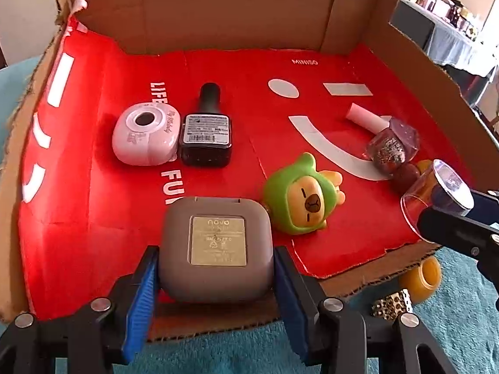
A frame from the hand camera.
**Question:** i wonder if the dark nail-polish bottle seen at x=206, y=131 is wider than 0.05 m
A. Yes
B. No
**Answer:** B

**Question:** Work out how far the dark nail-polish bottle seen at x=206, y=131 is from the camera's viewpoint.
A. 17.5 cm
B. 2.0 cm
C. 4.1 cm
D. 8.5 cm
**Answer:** A

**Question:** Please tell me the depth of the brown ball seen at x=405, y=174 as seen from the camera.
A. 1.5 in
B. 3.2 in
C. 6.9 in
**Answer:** C

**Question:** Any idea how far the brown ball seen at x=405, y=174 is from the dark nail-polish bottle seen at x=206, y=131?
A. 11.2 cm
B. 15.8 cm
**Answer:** B

